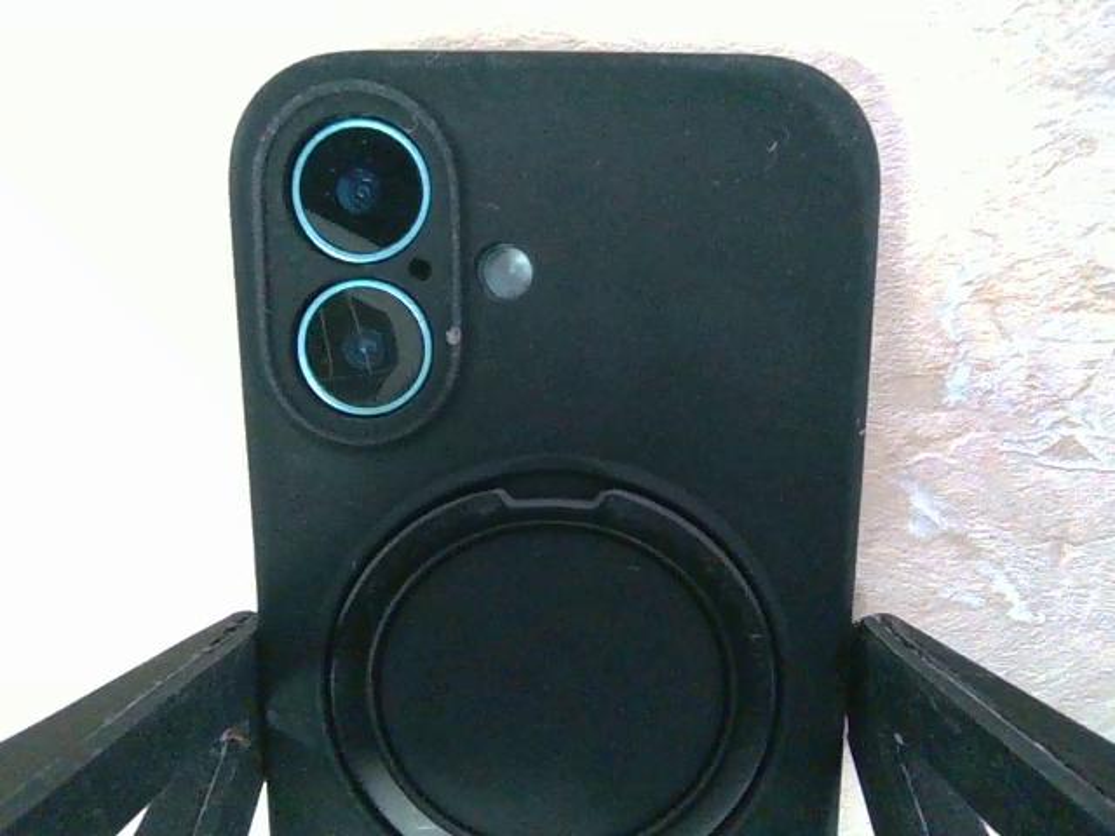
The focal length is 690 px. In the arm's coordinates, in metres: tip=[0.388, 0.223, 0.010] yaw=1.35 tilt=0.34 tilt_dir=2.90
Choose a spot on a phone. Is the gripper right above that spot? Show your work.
Phone: pixel (554, 291)
Where the gripper would land: (562, 651)
Offset right in the picture ≈ -0.001 m
Offset up in the picture ≈ 0.049 m
Picture right, in the arm's axes = (cos(yaw), sin(yaw)) = (cos(1.35), sin(1.35)) = (0.219, 0.976)
Picture up, in the arm's axes = (-sin(yaw), cos(yaw)) = (-0.976, 0.219)
Move = offset right × picture right + offset up × picture up = -0.001 × (0.219, 0.976) + 0.049 × (-0.976, 0.219) = (-0.048, 0.010) m
Goal = tip + move = (0.388, 0.223) + (-0.048, 0.010) = (0.340, 0.233) m
Distance to move = √((-0.048)² + 0.010²) = 0.049 m
Lined up (within 0.02 m)? 0.049 ≥ 0.02, so no
